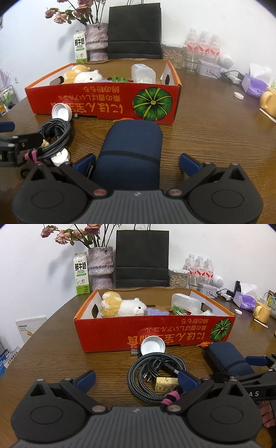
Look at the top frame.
1. Estimate how far from the lens the spot at pixel (72, 28) is.
The image puts the spot at pixel (72, 28) at a depth of 59.0 cm.
2. What depth would a depth sensor at the camera report for the navy pouch @ (131, 152)?
From where the picture was taken, the navy pouch @ (131, 152) is about 12.5 cm away.
3. how far past the red box @ (103, 101) is the spot at pixel (211, 80), depth-wise
The distance from the camera to the spot at pixel (211, 80) exceeds that to the red box @ (103, 101) by 25.4 cm.
4. distance from the navy pouch @ (131, 152) to the red box @ (103, 101)?
The vector from the navy pouch @ (131, 152) to the red box @ (103, 101) has a length of 11.0 cm.
5. At what distance from the camera does the spot at pixel (68, 133) appear?
The distance from the camera to the spot at pixel (68, 133) is 17.3 cm.
6. Now find how far the spot at pixel (98, 110) is from the spot at pixel (211, 80).
The real-world distance between the spot at pixel (211, 80) and the spot at pixel (98, 110) is approximately 47.3 cm.
7. In terms of distance from the camera, by what margin does the spot at pixel (234, 85) exceed the spot at pixel (90, 185)?
Measured from the camera, the spot at pixel (234, 85) sits behind the spot at pixel (90, 185) by 38.3 cm.
